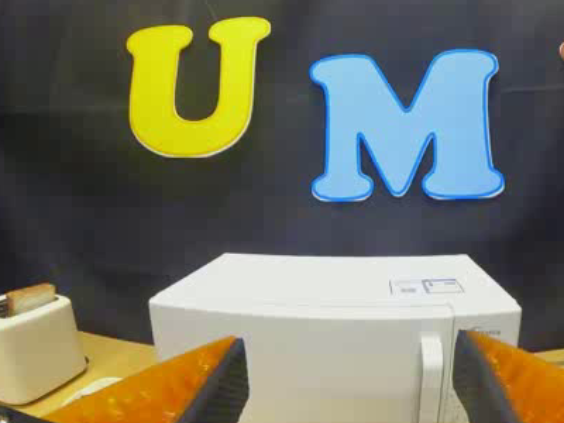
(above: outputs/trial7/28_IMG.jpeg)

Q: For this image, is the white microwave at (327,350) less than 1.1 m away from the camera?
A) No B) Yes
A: B
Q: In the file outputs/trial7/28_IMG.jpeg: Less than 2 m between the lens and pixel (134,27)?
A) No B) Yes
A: B
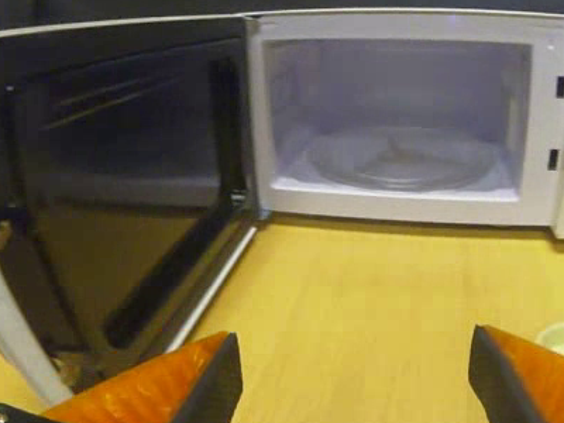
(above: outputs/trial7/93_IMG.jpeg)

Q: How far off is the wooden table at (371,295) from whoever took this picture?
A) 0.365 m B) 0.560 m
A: A
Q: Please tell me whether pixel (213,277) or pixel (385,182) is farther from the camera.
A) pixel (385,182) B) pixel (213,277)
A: A
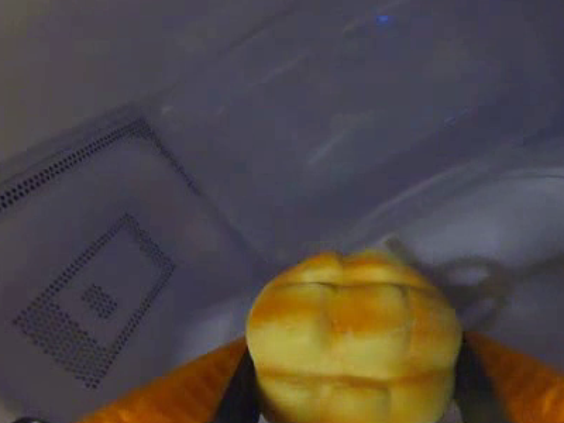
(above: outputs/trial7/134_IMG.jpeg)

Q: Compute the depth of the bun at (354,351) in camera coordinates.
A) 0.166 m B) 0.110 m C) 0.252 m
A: B
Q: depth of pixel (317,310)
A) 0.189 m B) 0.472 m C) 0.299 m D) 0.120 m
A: D
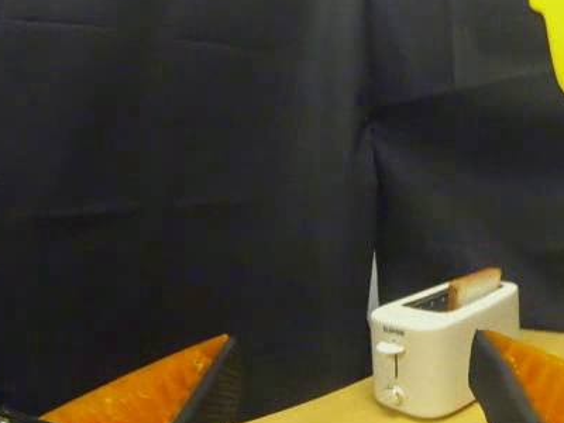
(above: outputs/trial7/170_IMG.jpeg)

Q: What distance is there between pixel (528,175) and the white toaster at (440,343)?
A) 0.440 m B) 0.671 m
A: A
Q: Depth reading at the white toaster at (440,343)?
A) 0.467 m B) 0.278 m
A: A
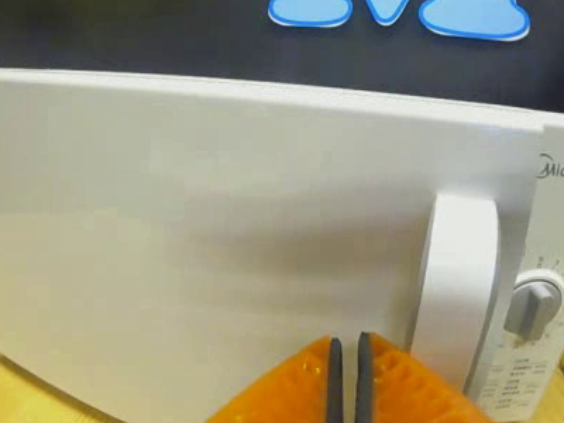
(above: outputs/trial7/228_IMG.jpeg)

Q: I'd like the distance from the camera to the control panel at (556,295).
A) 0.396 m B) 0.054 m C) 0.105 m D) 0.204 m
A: D
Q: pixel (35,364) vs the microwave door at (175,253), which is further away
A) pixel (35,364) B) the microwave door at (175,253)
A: A
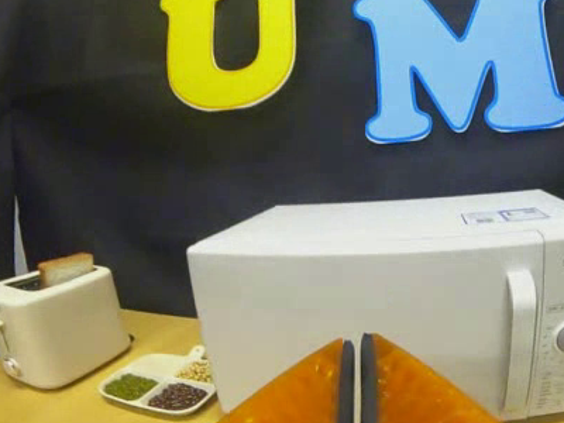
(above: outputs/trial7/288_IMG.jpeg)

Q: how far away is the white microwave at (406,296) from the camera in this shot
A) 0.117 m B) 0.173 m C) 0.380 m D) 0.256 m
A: C
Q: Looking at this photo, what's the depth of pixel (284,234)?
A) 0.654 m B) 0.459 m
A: B
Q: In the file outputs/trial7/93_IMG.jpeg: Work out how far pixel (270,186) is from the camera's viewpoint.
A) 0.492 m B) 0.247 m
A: A
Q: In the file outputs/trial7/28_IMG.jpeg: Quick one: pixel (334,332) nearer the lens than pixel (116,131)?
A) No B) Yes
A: B
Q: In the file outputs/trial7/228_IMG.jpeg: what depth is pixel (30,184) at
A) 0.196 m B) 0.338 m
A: A
